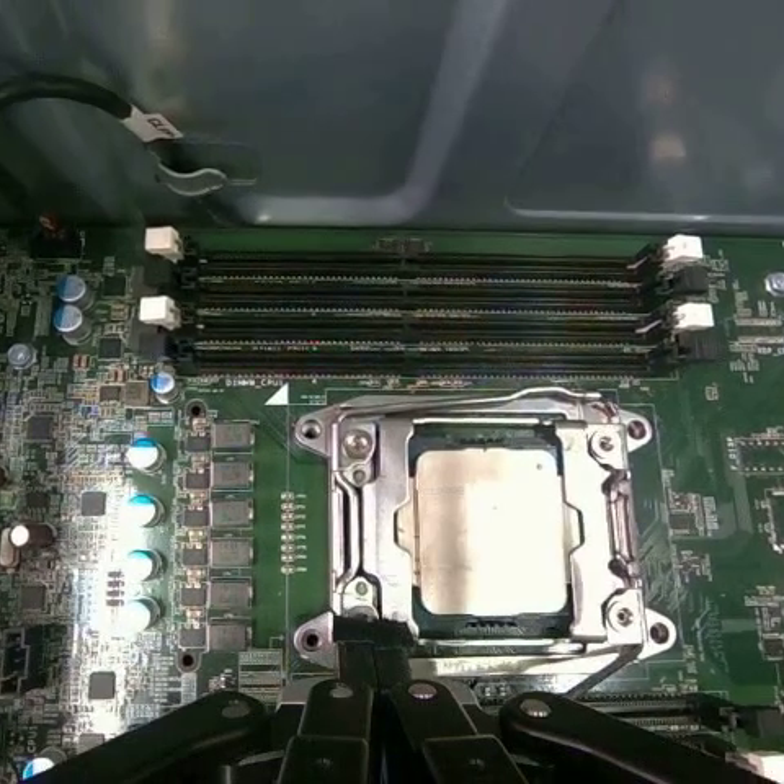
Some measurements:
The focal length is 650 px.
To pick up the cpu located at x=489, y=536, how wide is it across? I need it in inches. 2
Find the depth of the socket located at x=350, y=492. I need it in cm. 18
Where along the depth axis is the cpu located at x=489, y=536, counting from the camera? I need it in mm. 172
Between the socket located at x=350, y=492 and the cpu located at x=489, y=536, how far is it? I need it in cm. 4
